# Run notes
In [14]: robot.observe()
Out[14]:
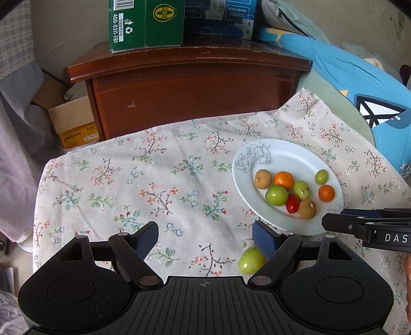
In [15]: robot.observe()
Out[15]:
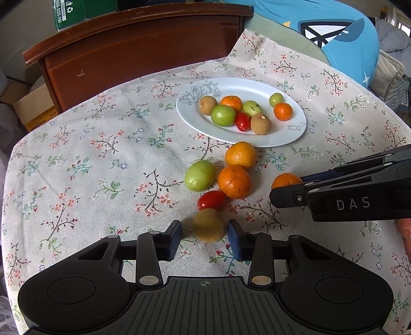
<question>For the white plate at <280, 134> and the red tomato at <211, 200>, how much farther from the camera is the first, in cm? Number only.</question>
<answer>6.7</answer>
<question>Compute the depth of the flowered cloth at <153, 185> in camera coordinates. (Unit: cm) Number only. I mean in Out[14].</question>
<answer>27.5</answer>
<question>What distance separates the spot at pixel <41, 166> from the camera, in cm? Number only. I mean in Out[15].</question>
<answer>21.0</answer>
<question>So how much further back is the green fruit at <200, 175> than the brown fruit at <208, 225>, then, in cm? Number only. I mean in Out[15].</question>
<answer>3.1</answer>
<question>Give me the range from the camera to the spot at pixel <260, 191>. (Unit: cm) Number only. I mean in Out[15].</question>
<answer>19.5</answer>
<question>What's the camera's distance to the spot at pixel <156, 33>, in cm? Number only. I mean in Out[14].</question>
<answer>21.6</answer>
